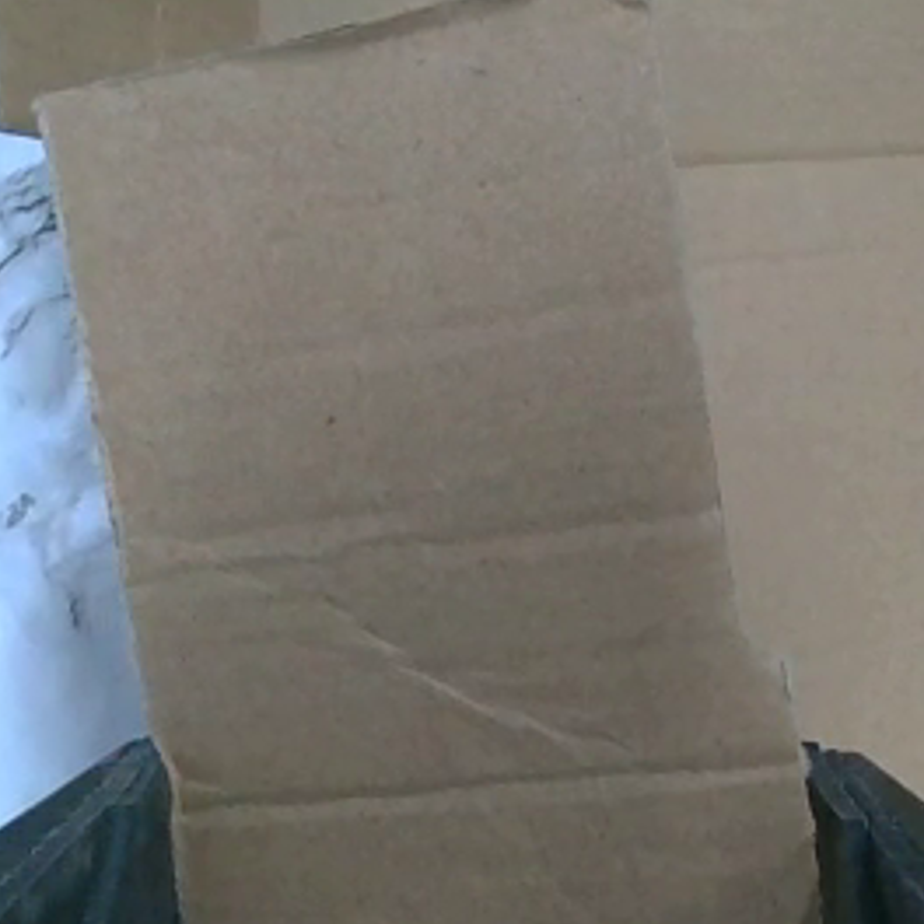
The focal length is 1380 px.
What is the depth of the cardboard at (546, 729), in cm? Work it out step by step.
True size ≈ 5.8 cm
Edges: (183, 793), (779, 688)
Size in the image = √((779 - 183)² + (793 - 688)²) = 605 px
Depth = focal length × true size / size in the image = 1380 × 5.8 / 605 = 13.2 cm
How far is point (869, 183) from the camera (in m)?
0.239
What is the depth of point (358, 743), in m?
0.129
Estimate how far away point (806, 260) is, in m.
0.236
